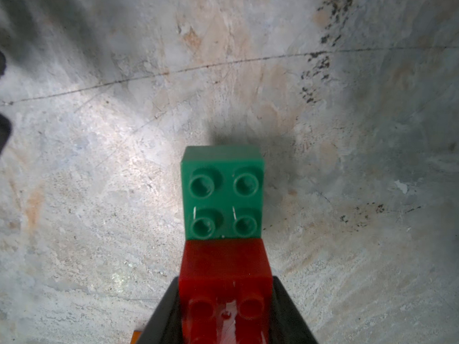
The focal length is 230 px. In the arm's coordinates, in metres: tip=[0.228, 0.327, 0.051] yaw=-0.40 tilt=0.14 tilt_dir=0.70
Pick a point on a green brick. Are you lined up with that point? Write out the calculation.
Green brick: at (223, 193)
Spot straight below the gripper: (221, 289)
Error right in the picture ≈ 0.001 m
Error up in the picture ≈ 0.039 m
Picture right, in the arm's axes = (cos(yaw), sin(yaw)) = (cos(-0.40), sin(-0.40)) = (0.921, -0.389)
Picture up, in the arm's axes = (-sin(yaw), cos(yaw)) = (0.389, 0.921)
Move = error right · picture right + error up · picture up = 0.001 · (0.921, -0.389) + 0.039 · (0.389, 0.921) = (0.016, 0.036) m
Goal = tip + move = (0.228, 0.327) + (0.016, 0.036) = (0.244, 0.363) m
Distance to move = √(0.016² + 0.036²) = 0.039 m
Lined up (within 0.02 m)? 0.039 ≥ 0.02, so no
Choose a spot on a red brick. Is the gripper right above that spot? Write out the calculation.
Red brick: at (224, 264)
Spot straight below the gripper: (221, 289)
Error right in the picture ≈ 0.000 m
Error up in the picture ≈ 0.020 m
Picture right, in the arm's axes = (cos(yaw), sin(yaw)) = (cos(-0.40), sin(-0.40)) = (0.921, -0.389)
Picture up, in the arm's axes = (-sin(yaw), cos(yaw)) = (0.389, 0.921)
Move = error right · picture right + error up · picture up = 0.000 · (0.921, -0.389) + 0.020 · (0.389, 0.921) = (0.008, 0.018) m
Goal = tip + move = (0.228, 0.327) + (0.008, 0.018) = (0.236, 0.345) m
Distance to move = √(0.008² + 0.018²) = 0.01970 m
Lined up (within 0.02 m)? 0.01970 < 0.02, so yes
